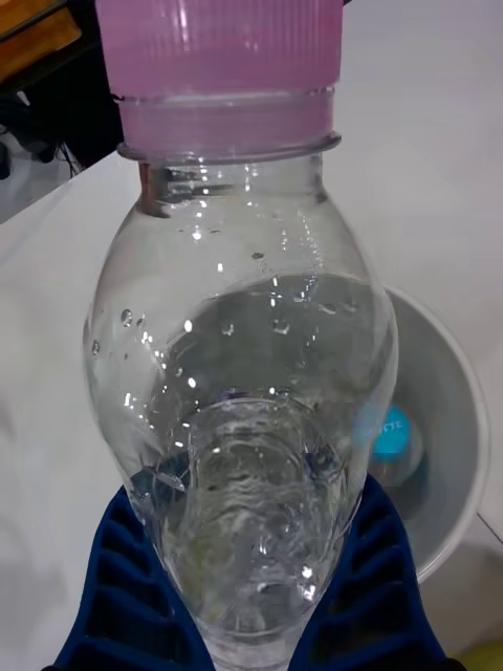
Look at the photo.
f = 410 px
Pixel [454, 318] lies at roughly 48.5 cm from the camera.
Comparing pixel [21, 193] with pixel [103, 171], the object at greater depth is pixel [21, 193].
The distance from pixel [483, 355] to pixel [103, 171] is 63.5 cm.
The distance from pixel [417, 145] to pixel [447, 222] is 14.0 cm.
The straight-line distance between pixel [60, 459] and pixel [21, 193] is 176.6 cm.
